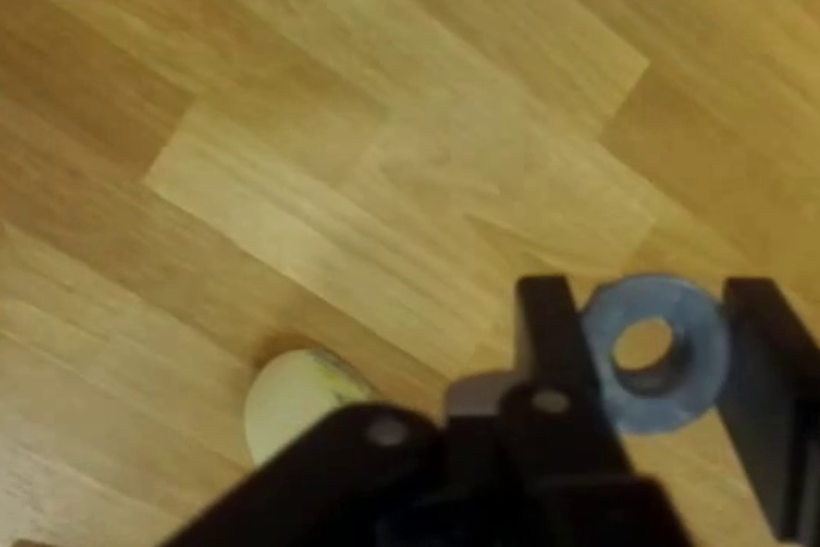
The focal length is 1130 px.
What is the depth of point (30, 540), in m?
0.32
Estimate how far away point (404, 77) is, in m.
0.31
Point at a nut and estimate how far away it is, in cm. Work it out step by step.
Location: (705, 356)
Opposite edges: (642, 274), (677, 431)
Size in the image = √((677 − 642)² + (431 − 274)²) = 161 px
Actual size ≈ 2.4 cm
Distance from the camera = focal length × actual size ÷ size in the image = 1130 × 2.4 ÷ 161 = 16.8 cm
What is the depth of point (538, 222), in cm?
32.8
